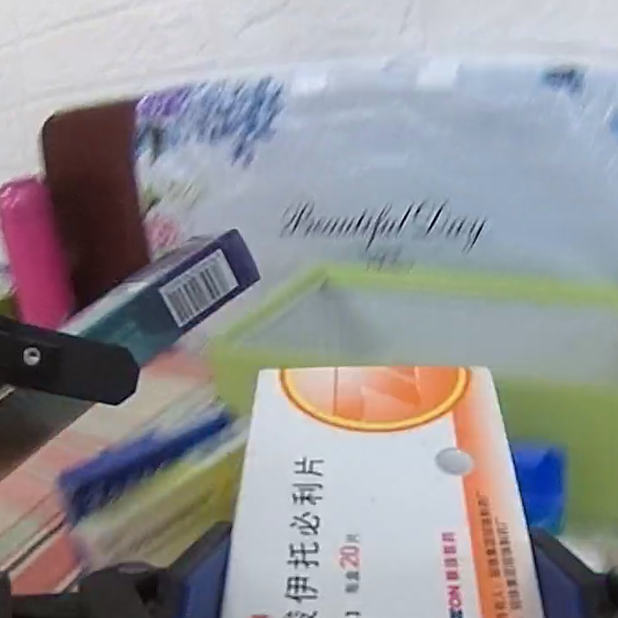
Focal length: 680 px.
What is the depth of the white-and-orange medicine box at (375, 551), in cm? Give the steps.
Actual size ≈ 5.8 cm
Opposite edges: (230, 552), (533, 551)
Size in the image = √((533 - 230)² + (552 - 551)²) = 303 px
Distance from the camera = focal length × actual size / size in the image = 680 × 5.8 / 303 = 13.0 cm
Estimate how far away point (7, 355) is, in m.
0.141
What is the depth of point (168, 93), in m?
0.554
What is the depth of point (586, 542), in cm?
35.7
